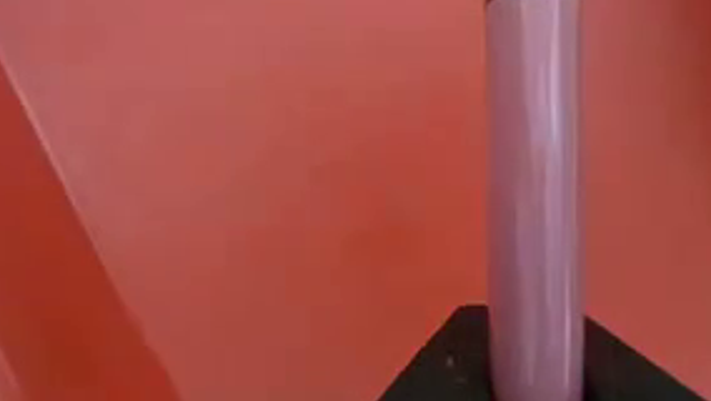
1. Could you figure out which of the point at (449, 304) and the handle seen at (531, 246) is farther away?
point at (449, 304)
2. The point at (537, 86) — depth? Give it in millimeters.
75
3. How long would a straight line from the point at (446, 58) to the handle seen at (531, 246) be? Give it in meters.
0.068
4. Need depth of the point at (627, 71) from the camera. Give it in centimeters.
13.6
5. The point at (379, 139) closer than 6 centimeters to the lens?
No
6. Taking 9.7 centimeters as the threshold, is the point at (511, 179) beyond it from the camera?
No
